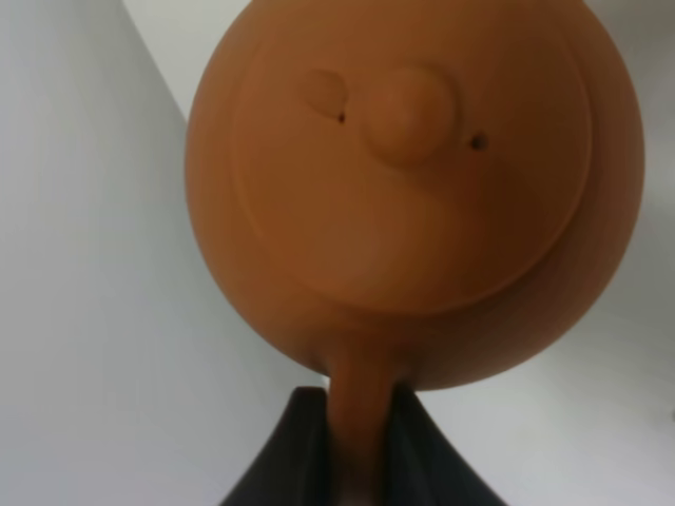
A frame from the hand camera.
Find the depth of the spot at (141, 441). roughly 0.410 metres
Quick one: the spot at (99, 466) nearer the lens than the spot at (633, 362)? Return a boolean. false
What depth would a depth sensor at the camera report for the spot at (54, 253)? roughly 0.411 metres
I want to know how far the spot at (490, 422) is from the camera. roughly 0.265 metres
